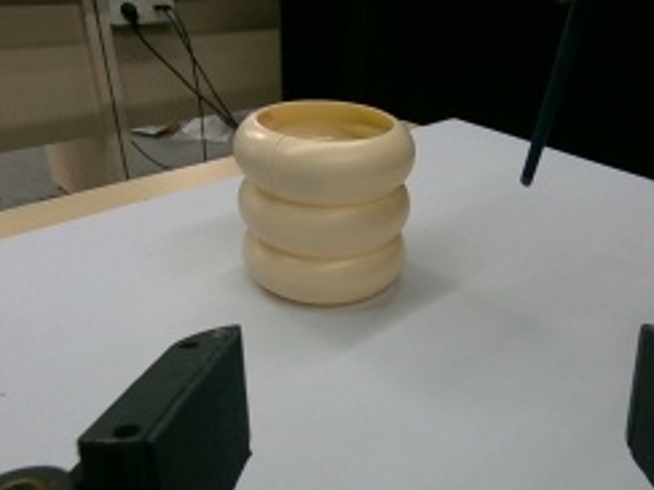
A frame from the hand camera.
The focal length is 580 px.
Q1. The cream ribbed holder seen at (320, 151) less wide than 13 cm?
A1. yes

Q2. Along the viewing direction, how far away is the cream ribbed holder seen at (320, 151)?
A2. 29.5 cm

